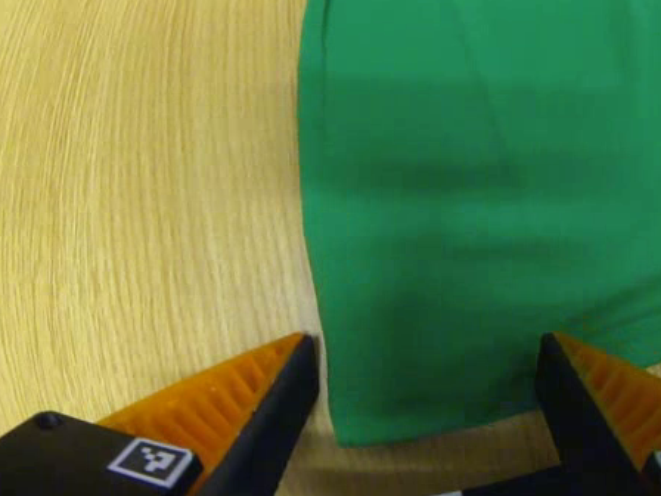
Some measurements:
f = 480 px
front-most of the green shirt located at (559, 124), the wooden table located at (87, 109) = The green shirt.
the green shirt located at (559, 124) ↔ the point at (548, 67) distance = 2.9 cm.
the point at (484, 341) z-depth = 14.3 cm.
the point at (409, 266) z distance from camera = 14.8 cm.
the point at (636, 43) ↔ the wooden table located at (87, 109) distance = 23.8 cm.
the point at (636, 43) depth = 14.8 cm.
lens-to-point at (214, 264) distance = 15.8 cm.
